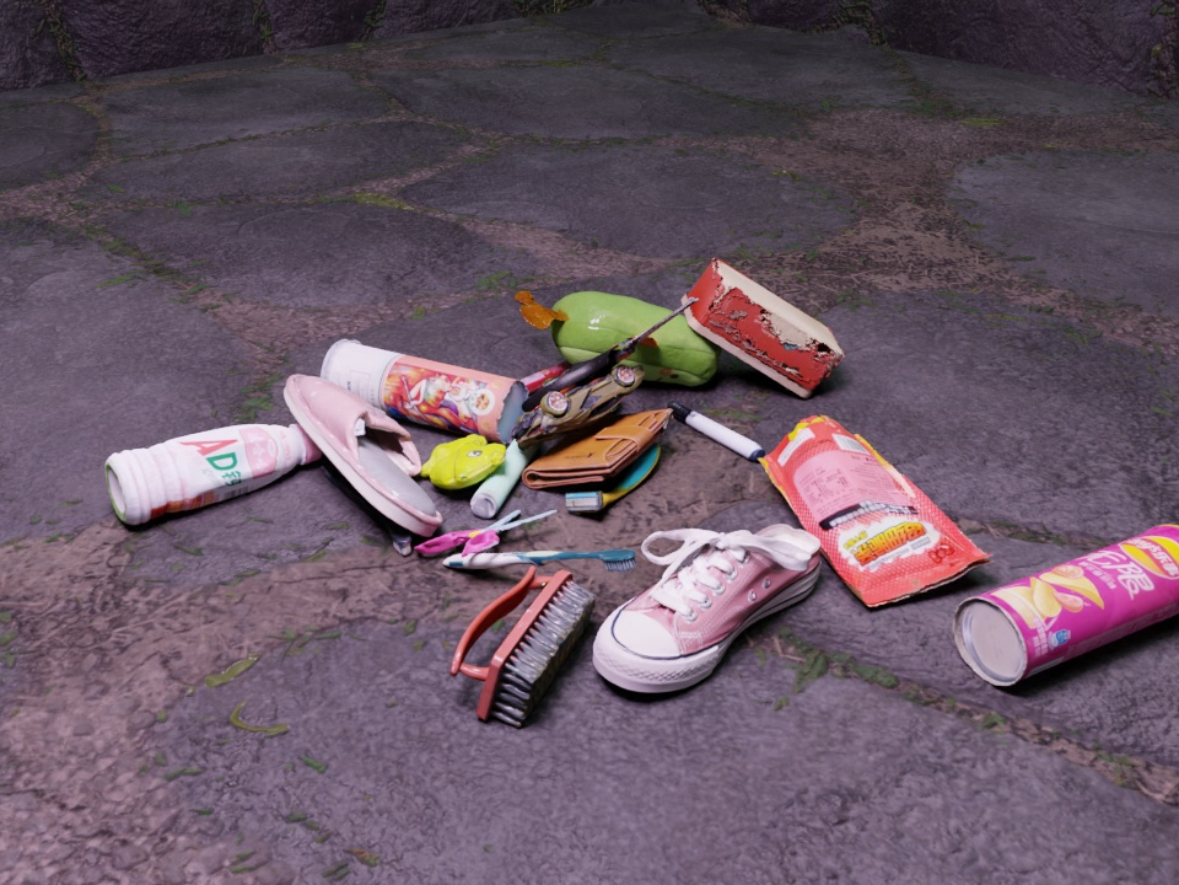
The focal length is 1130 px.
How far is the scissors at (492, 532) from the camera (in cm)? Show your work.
Edge pixels: (420, 555), (556, 511)
True span across the line of sight ≈ 12.5 cm
Span in pixels = √((556 − 420)² + (555 − 511)²) = 143 px
Depth = focal length × true span / span in pixels = 1130 × 12.5 / 143 = 98.8 cm
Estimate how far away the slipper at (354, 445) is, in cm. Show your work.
Edge pixels: (290, 375), (441, 525)
True span across the line of sight ≈ 20.2 cm
Span in pixels = √((441 − 290)² + (525 − 375)²) = 213 px
Depth = focal length × true span / span in pixels = 1130 × 20.2 / 213 = 107.2 cm
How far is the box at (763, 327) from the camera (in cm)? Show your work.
Edge pixels: (693, 286), (831, 373)
True span across the line of sight ≈ 17.8 cm
Span in pixels = √((831 − 693)² + (373 − 286)²) = 163 px
Depth = focal length × true span / span in pixels = 1130 × 17.8 / 163 = 123.4 cm
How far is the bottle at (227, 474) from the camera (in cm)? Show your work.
Edge pixels: (110, 500), (314, 444)
True span across the line of sight ≈ 20.0 cm
Span in pixels = √((314 − 110)² + (500 − 444)²) = 212 px
Depth = focal length × true span / span in pixels = 1130 × 20.0 / 212 = 106.6 cm
